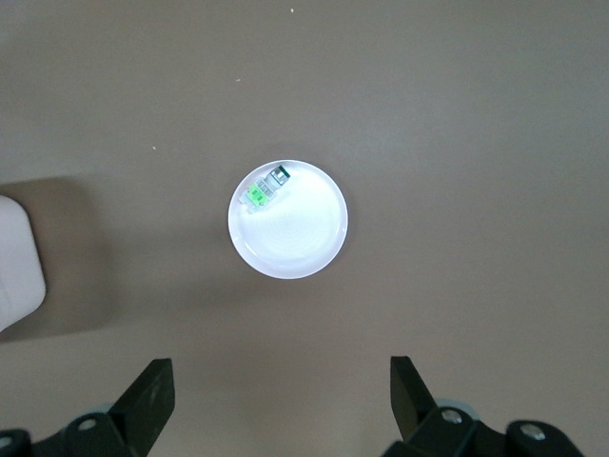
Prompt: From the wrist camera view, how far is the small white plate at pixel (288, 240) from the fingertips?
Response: 42.5cm.

